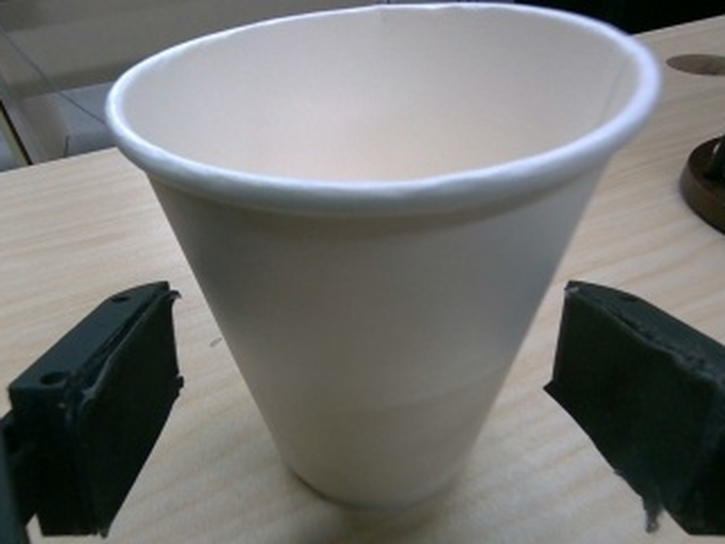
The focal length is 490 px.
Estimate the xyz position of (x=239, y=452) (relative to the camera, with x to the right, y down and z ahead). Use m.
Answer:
(-0.037, 0.053, 0.143)

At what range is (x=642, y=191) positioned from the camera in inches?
9.74

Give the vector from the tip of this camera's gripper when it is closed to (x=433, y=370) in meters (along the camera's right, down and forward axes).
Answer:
(0.011, 0.009, -0.030)

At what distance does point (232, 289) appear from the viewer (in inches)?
3.01

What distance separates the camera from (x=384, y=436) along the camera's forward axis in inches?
3.91

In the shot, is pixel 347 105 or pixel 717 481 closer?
pixel 717 481

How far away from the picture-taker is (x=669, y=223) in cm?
22.8

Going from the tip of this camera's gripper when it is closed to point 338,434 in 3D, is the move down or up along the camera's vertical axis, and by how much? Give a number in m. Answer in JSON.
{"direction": "down", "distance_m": 0.026}

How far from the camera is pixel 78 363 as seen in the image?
0.209ft

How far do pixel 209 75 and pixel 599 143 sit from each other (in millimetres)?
81

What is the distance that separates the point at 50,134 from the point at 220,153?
1439 millimetres

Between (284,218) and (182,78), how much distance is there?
2.34 inches

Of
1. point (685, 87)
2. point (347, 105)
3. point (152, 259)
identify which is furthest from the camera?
point (685, 87)

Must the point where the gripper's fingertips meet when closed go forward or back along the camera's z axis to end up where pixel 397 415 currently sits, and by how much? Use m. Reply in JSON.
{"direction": "back", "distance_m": 0.021}

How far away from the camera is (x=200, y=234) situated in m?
0.07

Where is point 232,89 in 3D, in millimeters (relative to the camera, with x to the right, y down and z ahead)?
(-30, -42, 111)

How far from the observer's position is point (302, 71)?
119 mm

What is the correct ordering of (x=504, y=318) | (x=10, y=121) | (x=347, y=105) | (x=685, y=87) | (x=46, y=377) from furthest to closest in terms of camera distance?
(x=10, y=121) > (x=685, y=87) > (x=347, y=105) > (x=504, y=318) > (x=46, y=377)

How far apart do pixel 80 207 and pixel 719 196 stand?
0.30 m

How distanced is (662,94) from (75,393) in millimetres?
382

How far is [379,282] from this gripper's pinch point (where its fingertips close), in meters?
0.05

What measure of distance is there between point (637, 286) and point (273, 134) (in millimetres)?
154

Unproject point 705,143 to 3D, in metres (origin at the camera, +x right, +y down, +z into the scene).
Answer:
(0.172, -0.065, 0.260)

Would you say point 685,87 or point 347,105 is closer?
point 347,105

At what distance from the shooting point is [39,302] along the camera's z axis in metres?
0.19

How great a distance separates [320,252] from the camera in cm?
6.3

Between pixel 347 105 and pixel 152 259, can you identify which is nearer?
pixel 347 105
